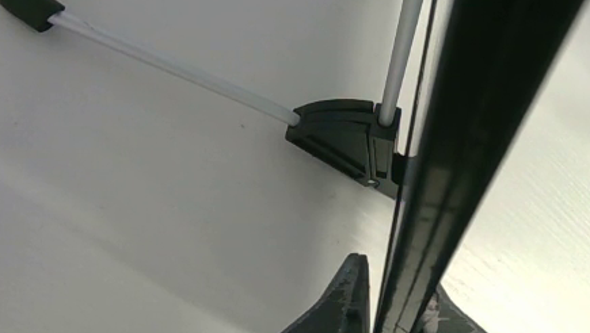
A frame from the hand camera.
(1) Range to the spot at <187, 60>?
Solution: 21.5 cm
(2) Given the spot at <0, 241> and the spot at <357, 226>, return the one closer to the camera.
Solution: the spot at <0, 241>
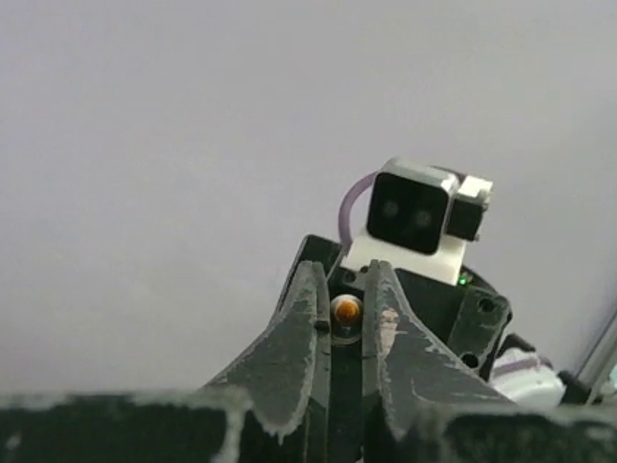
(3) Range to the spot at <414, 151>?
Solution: 77.5 cm
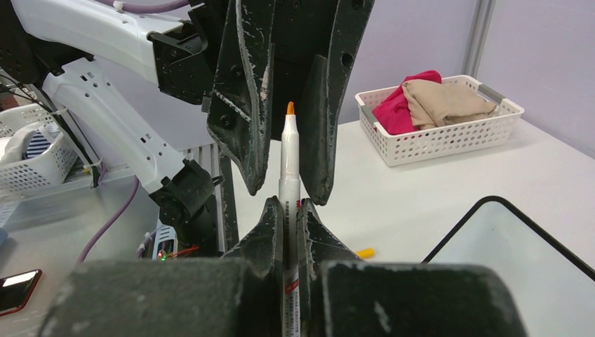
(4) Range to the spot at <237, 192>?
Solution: 64.2 cm
